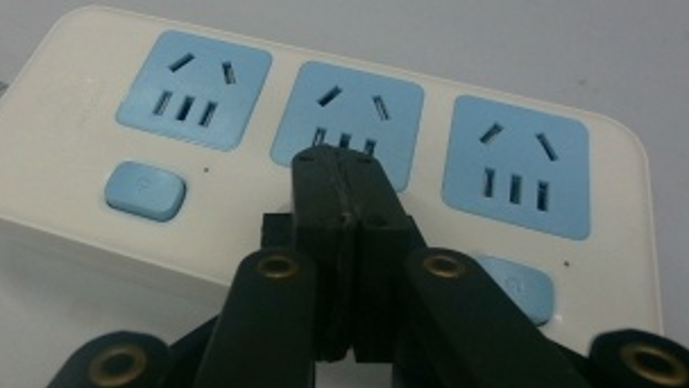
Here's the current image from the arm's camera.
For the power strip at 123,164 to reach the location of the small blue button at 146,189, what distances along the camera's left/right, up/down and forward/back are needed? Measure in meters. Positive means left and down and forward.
-0.007, +0.006, -0.004
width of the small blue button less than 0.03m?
Yep.
